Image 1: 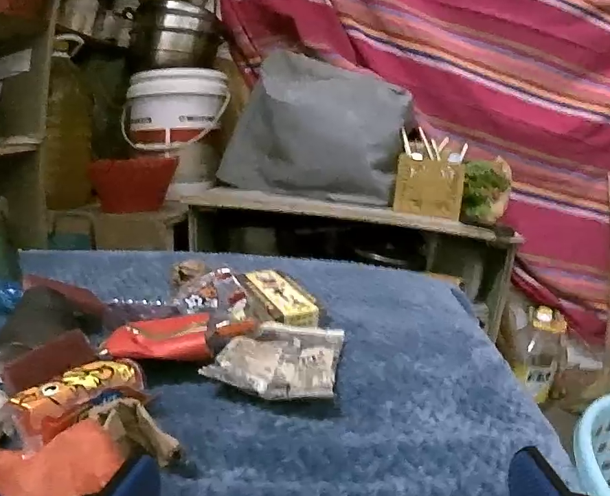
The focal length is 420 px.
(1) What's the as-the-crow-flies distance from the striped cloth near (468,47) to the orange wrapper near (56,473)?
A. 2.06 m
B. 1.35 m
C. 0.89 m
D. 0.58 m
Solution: B
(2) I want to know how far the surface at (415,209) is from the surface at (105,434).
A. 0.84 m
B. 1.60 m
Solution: A
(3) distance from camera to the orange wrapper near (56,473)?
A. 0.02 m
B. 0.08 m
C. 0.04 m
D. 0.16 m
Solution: D
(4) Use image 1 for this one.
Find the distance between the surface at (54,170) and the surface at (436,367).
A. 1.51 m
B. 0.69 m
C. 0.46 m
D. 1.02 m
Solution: D
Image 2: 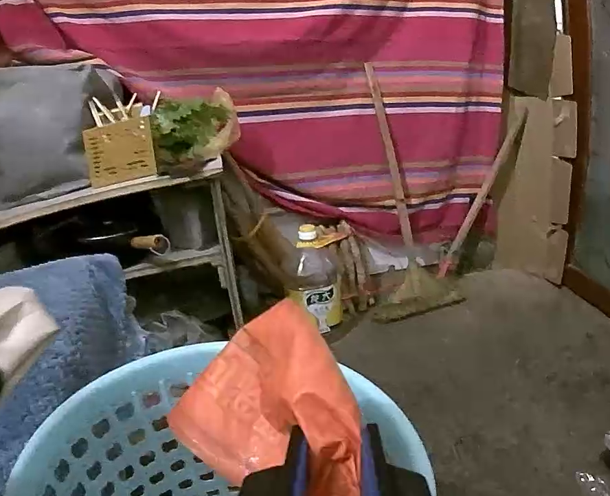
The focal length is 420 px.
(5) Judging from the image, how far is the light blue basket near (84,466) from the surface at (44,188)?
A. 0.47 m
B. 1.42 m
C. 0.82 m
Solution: C
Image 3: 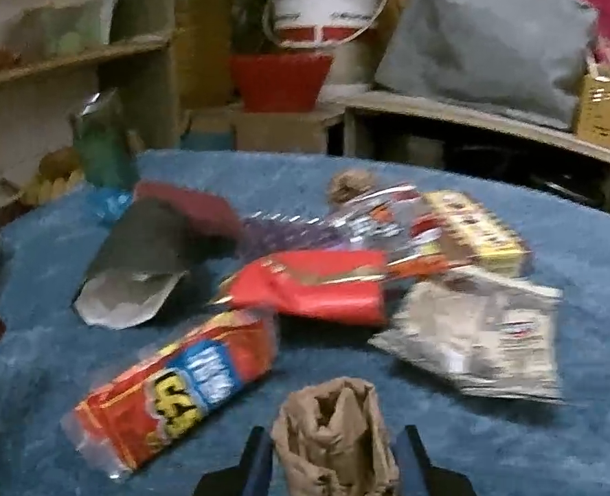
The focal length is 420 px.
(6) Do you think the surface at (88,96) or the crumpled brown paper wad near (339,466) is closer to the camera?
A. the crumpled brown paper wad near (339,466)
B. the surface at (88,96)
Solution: A
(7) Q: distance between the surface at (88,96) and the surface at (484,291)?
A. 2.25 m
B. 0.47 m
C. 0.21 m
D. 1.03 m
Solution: D
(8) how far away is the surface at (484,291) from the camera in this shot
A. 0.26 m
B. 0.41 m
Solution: A
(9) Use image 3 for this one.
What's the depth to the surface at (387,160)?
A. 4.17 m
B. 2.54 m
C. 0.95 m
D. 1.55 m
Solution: C
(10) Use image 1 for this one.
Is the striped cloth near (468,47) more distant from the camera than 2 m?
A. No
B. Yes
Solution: A
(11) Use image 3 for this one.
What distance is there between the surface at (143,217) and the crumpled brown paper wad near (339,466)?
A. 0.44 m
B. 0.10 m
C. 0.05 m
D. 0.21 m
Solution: D
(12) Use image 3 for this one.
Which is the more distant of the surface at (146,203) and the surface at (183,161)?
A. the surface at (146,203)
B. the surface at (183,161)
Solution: B
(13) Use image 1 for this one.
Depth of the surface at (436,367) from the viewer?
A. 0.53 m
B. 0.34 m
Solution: B
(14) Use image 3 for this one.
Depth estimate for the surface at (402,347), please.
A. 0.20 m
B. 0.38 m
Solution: A
